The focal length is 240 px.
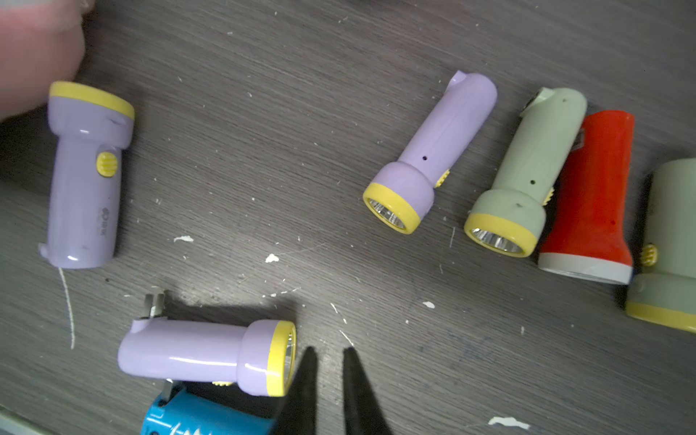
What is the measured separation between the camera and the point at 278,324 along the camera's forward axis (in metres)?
0.18

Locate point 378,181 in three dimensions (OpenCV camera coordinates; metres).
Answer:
(0.030, -0.025, 0.170)

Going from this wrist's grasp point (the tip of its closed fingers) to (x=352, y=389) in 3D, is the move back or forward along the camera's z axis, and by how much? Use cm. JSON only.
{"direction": "back", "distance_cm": 2.5}

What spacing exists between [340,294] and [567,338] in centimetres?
19.0

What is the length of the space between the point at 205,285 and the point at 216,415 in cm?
9.0

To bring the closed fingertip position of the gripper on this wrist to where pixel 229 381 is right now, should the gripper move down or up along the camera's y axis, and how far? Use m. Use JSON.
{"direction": "down", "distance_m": 0.052}

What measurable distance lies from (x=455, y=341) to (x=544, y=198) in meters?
0.12

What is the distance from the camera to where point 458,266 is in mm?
203

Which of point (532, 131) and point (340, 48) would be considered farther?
point (340, 48)

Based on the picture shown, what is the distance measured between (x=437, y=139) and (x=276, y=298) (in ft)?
0.55

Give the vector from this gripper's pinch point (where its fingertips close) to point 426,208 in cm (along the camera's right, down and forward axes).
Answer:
(6.2, -5.7, 7.0)

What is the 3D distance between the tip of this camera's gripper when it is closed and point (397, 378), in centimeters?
13.7

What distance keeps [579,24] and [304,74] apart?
24.0 centimetres

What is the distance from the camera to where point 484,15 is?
210 mm

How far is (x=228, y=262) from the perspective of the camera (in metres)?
0.20

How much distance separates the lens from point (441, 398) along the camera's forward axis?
199 millimetres

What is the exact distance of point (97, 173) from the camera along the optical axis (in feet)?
0.59

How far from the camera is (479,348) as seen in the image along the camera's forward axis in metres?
0.20

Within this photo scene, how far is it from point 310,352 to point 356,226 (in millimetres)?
125

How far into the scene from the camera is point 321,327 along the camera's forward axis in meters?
0.20

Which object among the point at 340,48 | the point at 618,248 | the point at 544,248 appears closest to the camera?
the point at 618,248

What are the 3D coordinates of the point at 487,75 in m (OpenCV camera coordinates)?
(0.130, -0.115, 0.208)

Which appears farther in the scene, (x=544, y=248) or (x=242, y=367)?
(x=544, y=248)

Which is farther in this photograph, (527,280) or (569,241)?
(527,280)

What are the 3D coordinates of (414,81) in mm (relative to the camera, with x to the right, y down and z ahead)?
(68, -110, 209)

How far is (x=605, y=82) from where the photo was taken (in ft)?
0.68

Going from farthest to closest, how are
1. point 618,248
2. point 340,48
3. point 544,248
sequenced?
point 340,48, point 544,248, point 618,248
